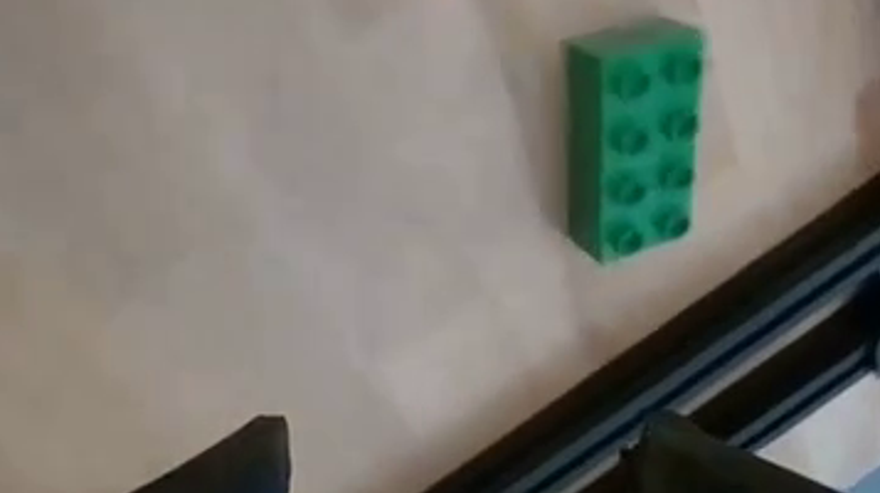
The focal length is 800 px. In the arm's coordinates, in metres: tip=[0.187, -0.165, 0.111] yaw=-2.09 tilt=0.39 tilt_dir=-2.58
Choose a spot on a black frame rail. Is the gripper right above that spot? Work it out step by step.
Black frame rail: at (600, 422)
Going straight down, the gripper lands at: (270, 154)
Gap right in the image: about 0.106 m
Gap up in the image: about -0.105 m
Image right, in the arm's axes = (cos(yaw), sin(yaw)) = (cos(-2.09), sin(-2.09)) = (-0.496, -0.868)
Image up, in the arm's axes = (-sin(yaw), cos(yaw)) = (0.868, -0.496)
Move = gap right * image right + gap up * image up = 0.106 * (-0.496, -0.868) + (-0.105) * (0.868, -0.496) = (-0.144, -0.040) m
New position = tip + move = (0.187, -0.165) + (-0.144, -0.040) = (0.043, -0.205) m
Distance to move = sqrt((-0.144)^2 + (-0.040)^2) = 0.149 m
Lined up (within 0.02 m)? 0.149 >= 0.02, so no
